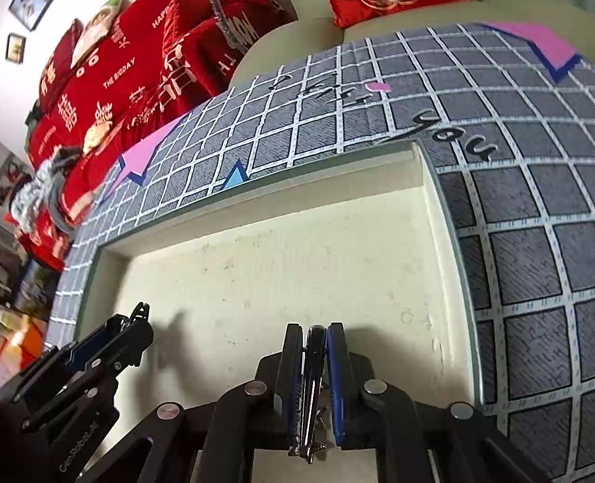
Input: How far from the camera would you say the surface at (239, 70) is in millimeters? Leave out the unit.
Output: 563
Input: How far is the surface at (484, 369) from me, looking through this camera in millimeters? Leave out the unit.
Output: 92
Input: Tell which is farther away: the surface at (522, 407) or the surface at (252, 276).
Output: surface at (252, 276)
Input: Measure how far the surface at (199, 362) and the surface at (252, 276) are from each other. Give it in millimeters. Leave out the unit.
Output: 63
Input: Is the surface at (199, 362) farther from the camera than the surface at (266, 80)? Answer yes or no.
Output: no
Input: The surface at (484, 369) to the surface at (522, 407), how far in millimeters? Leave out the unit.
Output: 27
